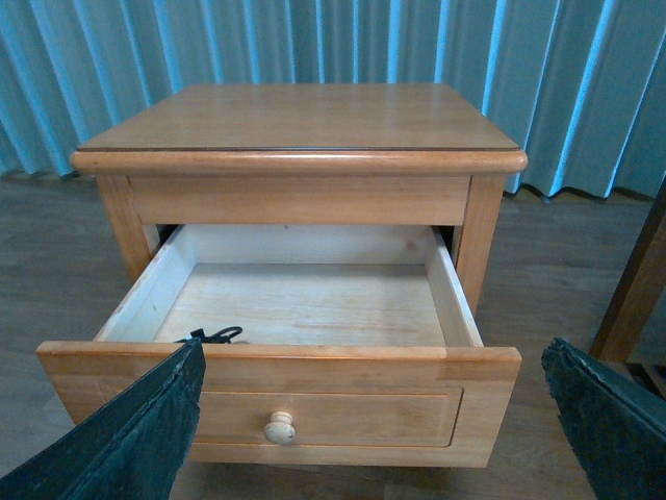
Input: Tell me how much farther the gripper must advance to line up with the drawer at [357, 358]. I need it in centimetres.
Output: Estimated 15 centimetres.
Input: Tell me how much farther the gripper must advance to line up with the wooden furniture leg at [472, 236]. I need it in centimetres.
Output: Estimated 35 centimetres.
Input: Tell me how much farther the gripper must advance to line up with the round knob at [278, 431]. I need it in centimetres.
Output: Estimated 14 centimetres.
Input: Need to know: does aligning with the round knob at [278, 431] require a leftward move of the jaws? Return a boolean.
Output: True
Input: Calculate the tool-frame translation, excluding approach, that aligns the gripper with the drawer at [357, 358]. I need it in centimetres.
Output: To center the drawer at [357, 358] on the tool axis, the gripper moves 1 centimetre to the right and 15 centimetres down.
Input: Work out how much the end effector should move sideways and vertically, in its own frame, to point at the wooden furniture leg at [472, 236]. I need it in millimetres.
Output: The gripper should go 152 millimetres to the right and 152 millimetres down.
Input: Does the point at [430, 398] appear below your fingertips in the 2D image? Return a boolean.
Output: True.
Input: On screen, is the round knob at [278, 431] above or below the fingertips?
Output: In the picture, the round knob at [278, 431] is below the fingertips.
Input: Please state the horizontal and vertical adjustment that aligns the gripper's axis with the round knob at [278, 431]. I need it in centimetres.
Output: In the gripper's own frame, pointing the fingers straight at the round knob at [278, 431] calls for a shift of 5 centimetres to the left and 22 centimetres down.
